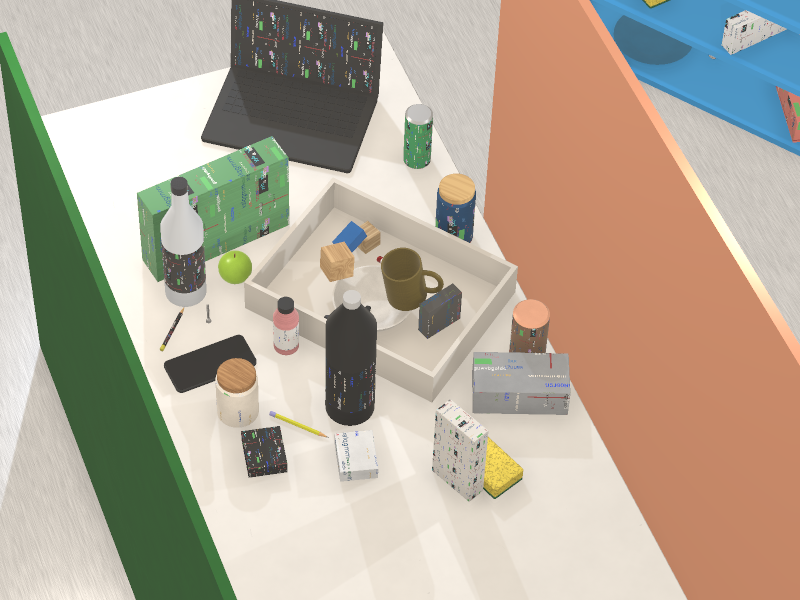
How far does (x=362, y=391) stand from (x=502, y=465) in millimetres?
275

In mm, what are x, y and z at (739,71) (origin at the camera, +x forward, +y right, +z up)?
(5977, 809, 545)

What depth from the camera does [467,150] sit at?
5.82 m

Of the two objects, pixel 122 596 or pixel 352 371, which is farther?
pixel 122 596

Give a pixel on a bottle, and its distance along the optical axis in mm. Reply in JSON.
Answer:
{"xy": [183, 249], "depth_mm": 4464}

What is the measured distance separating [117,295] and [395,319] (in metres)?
0.51

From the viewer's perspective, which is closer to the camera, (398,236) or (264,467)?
(264,467)

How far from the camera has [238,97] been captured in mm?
4904

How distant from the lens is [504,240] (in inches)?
219.47

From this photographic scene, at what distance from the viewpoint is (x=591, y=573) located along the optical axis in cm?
425.7

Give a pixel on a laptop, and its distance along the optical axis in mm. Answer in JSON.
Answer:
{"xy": [298, 82], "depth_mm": 4934}

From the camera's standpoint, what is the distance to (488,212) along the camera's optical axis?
563.1cm

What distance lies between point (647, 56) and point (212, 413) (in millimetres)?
1962

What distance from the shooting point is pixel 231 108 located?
16.031ft

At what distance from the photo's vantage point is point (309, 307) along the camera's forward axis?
4.59 metres

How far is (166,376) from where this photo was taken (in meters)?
4.49

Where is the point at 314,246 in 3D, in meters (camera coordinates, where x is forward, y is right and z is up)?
(4.686, -0.160, 0.100)

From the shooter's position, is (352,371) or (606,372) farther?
(606,372)

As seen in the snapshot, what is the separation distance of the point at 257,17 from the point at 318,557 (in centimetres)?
115.5
